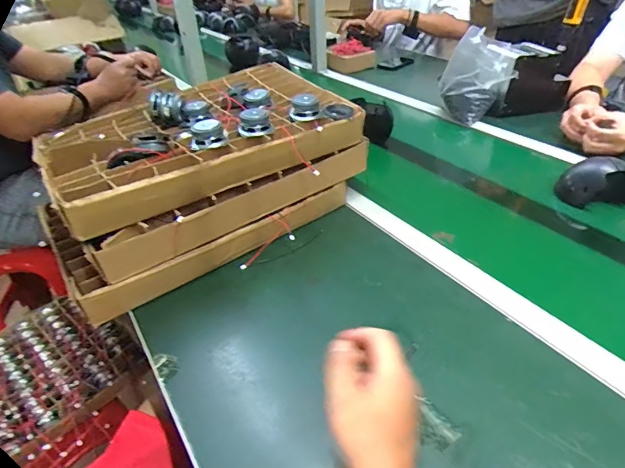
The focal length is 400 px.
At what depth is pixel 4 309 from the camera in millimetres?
1234

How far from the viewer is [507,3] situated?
1320mm

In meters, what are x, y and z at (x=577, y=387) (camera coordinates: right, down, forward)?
(0.283, 0.164, 0.431)

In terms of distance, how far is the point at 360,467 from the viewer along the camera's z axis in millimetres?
299

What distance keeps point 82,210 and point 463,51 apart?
0.838 metres

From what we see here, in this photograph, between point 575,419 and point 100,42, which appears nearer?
point 575,419

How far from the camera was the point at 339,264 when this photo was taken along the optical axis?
60.8cm

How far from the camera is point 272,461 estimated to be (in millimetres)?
397

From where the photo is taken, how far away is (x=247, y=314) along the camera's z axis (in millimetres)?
544

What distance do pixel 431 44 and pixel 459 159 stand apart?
63.4 centimetres

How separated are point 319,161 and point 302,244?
134mm

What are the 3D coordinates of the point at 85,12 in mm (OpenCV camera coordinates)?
(-527, -513, 935)

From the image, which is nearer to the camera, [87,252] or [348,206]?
[87,252]

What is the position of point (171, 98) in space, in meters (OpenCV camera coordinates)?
(-0.207, -0.199, 0.590)

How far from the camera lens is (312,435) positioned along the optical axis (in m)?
0.409

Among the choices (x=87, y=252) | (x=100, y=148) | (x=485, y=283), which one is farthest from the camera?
(x=485, y=283)

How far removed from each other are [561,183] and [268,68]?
56.9 cm

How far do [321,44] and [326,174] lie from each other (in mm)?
725

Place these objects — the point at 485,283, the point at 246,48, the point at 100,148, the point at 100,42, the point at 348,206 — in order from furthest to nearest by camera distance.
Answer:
the point at 246,48
the point at 100,42
the point at 348,206
the point at 485,283
the point at 100,148

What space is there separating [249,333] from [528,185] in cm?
88.5

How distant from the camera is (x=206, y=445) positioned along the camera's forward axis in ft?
1.349

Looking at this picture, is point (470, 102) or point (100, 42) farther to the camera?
point (100, 42)

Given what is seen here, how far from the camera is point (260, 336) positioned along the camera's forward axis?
0.513m
